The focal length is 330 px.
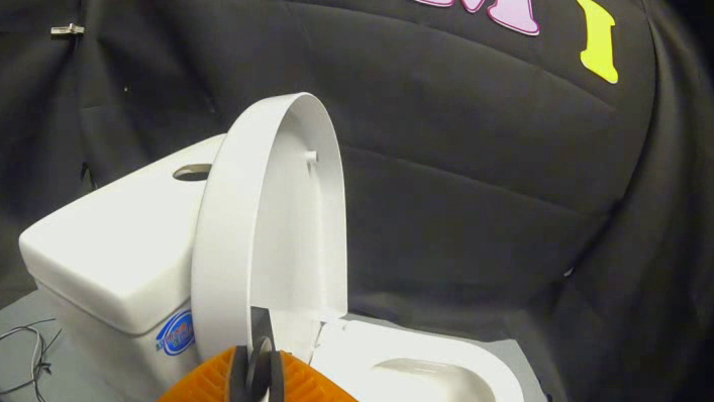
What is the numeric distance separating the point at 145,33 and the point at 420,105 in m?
0.737

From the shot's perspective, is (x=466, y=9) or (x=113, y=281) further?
(x=466, y=9)

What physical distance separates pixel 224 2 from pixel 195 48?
0.159 meters

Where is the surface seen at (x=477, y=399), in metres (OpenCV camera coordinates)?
(0.248, 0.385, 0.461)

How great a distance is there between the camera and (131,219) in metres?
0.171

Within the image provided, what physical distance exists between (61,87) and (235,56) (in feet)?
1.773

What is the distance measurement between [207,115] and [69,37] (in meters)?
0.528

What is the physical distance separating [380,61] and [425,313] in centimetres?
85.9

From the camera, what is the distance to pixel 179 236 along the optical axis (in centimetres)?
16.4

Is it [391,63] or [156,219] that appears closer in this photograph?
[156,219]

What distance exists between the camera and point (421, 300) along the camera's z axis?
1022 mm

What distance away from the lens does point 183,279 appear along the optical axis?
0.154 meters

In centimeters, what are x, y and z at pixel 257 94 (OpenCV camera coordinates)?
(-22.5, -29.7, 73.2)

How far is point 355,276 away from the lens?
3.217 ft

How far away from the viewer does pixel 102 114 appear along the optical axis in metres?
0.738

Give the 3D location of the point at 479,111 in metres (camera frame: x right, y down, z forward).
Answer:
(0.305, -0.239, 0.733)

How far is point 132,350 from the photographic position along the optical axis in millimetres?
137

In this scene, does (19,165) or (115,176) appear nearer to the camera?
(19,165)

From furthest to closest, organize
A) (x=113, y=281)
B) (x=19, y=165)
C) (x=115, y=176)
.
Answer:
(x=115, y=176) > (x=19, y=165) > (x=113, y=281)

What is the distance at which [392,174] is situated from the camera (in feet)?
2.675

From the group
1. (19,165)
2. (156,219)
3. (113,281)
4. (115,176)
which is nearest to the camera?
(113,281)

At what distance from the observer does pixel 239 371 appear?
0.108 m

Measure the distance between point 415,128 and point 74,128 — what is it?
0.973 metres
